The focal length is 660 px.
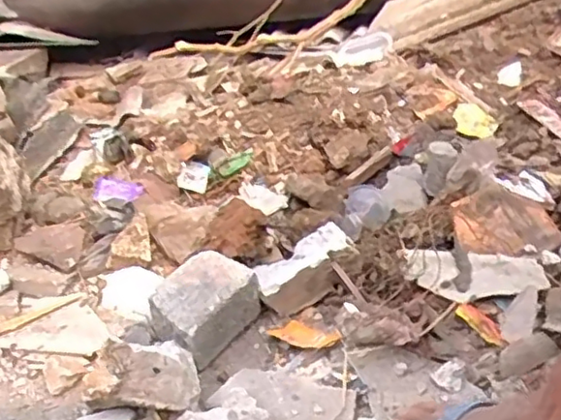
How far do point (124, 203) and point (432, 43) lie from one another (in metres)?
0.741

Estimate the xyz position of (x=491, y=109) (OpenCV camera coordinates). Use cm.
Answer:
(38.6, -18.4, 123.4)

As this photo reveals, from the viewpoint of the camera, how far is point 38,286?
39.78 inches

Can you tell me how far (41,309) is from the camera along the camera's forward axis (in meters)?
0.968

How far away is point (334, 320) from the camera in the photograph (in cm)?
95.2

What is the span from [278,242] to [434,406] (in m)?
0.389

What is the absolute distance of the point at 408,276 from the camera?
2.958 ft

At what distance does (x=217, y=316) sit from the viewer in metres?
0.865

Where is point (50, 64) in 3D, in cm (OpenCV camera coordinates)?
(-68.1, -43.3, 193.0)

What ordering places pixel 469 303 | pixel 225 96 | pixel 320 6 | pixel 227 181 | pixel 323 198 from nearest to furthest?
pixel 469 303
pixel 323 198
pixel 227 181
pixel 225 96
pixel 320 6

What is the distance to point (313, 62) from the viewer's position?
4.744 feet

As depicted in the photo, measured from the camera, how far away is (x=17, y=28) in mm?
2074

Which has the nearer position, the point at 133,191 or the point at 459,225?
the point at 459,225

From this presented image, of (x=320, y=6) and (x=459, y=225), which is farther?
(x=320, y=6)

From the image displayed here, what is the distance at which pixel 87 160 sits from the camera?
54.23 inches

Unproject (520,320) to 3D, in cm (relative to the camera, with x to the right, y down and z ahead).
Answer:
(31.3, 14.5, 88.2)

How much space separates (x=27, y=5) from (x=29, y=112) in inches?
33.88

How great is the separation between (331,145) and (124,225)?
0.374 m

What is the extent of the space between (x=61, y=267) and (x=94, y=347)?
19.6 centimetres

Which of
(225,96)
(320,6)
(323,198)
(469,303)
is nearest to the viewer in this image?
(469,303)

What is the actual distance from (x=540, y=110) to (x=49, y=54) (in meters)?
1.407

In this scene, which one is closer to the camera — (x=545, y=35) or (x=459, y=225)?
(x=459, y=225)

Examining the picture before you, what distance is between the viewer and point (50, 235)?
3.573ft
